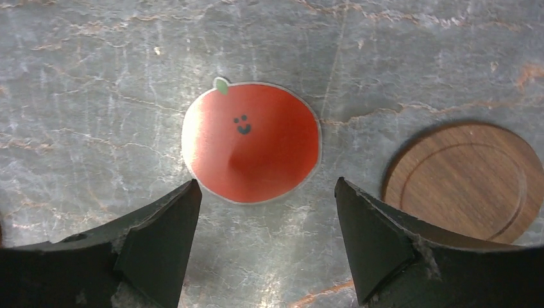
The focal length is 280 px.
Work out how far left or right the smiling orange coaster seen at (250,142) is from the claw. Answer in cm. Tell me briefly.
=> That's 1.1 centimetres left.
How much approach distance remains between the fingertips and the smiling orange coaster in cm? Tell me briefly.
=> 3.4 centimetres along the approach axis.
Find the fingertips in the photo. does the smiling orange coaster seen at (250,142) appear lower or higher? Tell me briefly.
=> The smiling orange coaster seen at (250,142) is higher in the photo.
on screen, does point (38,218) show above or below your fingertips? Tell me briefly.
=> In the photo, point (38,218) is below the fingertips.
